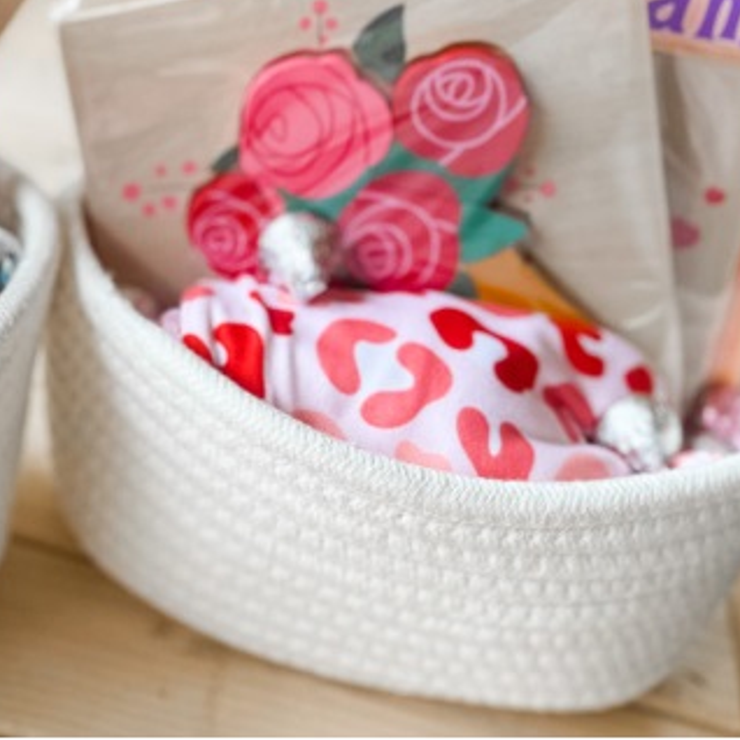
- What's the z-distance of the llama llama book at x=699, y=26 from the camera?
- about 0.674m
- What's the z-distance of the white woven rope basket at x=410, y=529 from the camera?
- about 0.627m
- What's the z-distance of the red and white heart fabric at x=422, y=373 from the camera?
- about 0.641m
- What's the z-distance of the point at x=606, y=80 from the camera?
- about 0.660m
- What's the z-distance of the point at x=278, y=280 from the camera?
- about 0.667m
